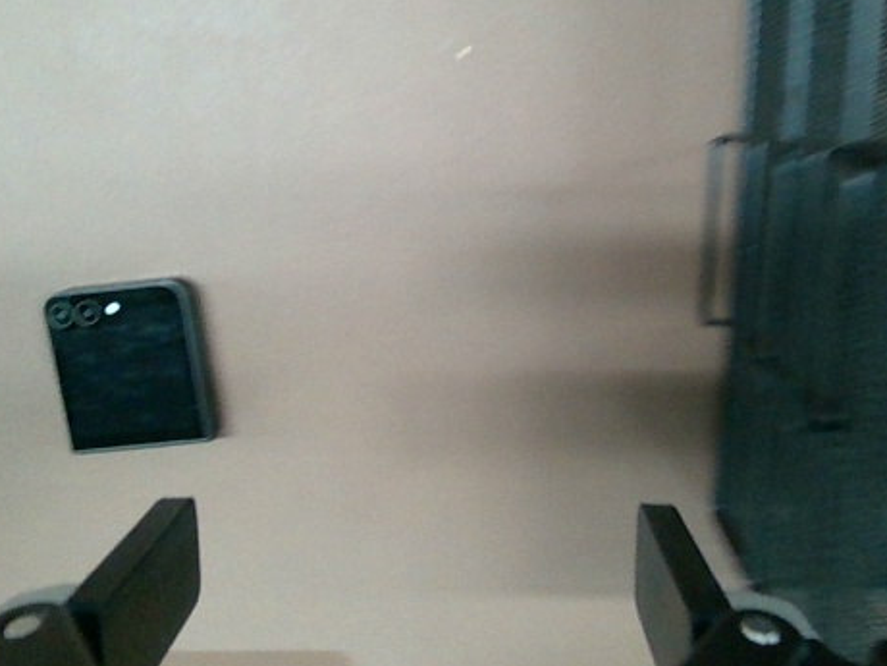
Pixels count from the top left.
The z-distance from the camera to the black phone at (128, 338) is 37.1 centimetres.
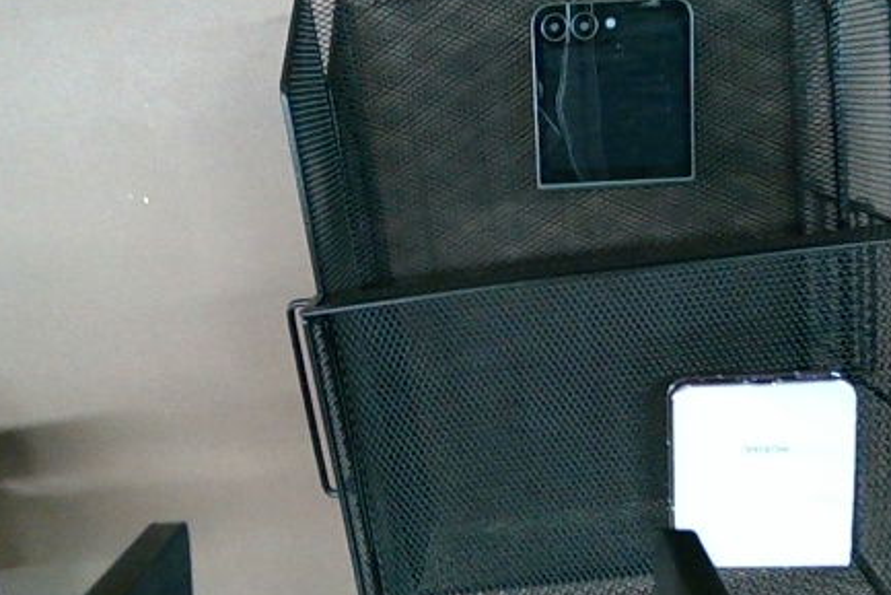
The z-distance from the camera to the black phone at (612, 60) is 35.4 centimetres.
